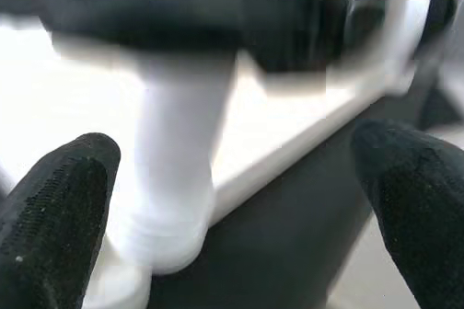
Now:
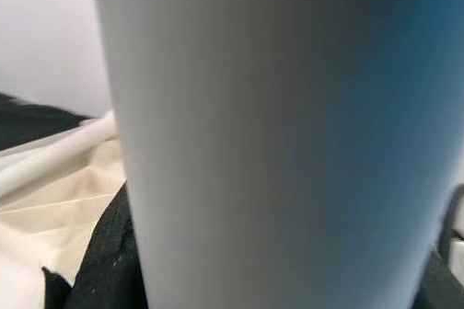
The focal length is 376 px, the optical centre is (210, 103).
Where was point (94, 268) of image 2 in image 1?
on the gripper
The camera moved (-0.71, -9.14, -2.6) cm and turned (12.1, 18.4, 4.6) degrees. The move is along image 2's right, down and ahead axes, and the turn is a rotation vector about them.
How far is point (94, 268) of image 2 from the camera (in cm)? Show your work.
Match in image 1: it moves with the camera, so can't triangulate
Depth by eye ≈ 6.5 cm
